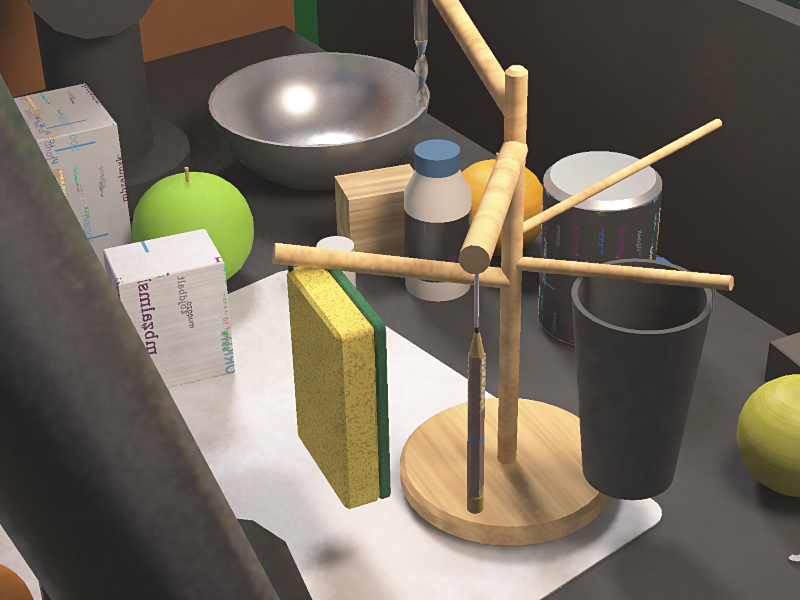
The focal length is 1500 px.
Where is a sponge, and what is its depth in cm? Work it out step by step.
Location: (340, 383)
Endpoints: (333, 270), (350, 508)
Size in the image = √((350 − 333)² + (508 − 270)²) = 239 px
Real size ≈ 12.3 cm
Depth = focal length × real size ÷ size in the image = 1500 × 12.3 ÷ 239 = 77.2 cm
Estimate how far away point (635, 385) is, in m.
0.74
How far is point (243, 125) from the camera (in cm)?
119.4
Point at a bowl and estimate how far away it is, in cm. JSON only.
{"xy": [317, 116], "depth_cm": 122.7}
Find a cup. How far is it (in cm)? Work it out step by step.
Location: (635, 377)
Endpoints: (622, 499), (643, 282)
Size in the image = √((643 − 622)² + (499 − 282)²) = 218 px
Real size ≈ 11.4 cm
Depth = focal length × real size ÷ size in the image = 1500 × 11.4 ÷ 218 = 78.4 cm
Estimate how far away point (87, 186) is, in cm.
98.5
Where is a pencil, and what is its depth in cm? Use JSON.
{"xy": [476, 424], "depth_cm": 66.8}
